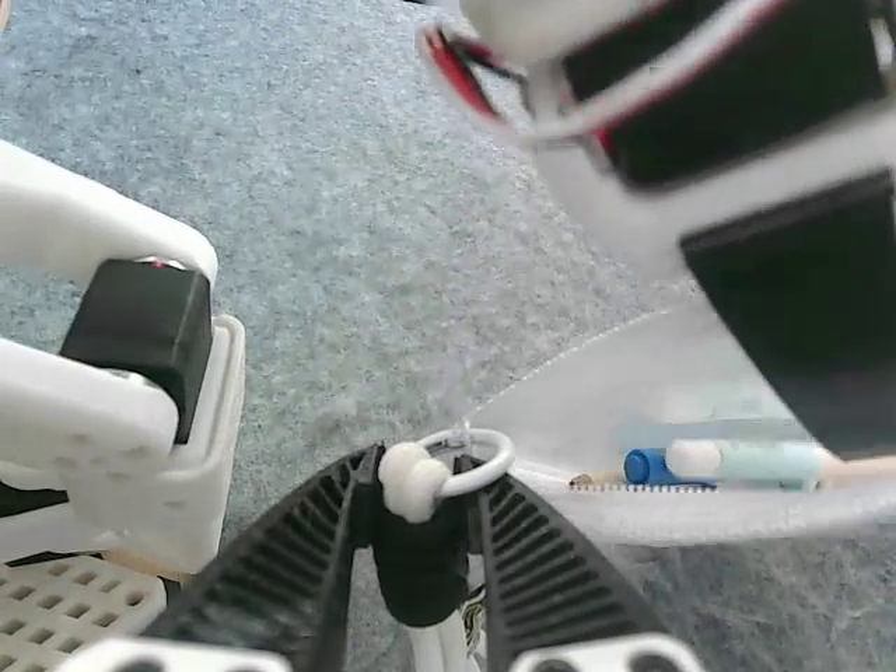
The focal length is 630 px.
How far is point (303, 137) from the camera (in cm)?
42.7
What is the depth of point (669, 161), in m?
0.078
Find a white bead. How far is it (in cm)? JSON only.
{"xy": [413, 482], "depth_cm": 11.4}
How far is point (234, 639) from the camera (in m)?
0.076
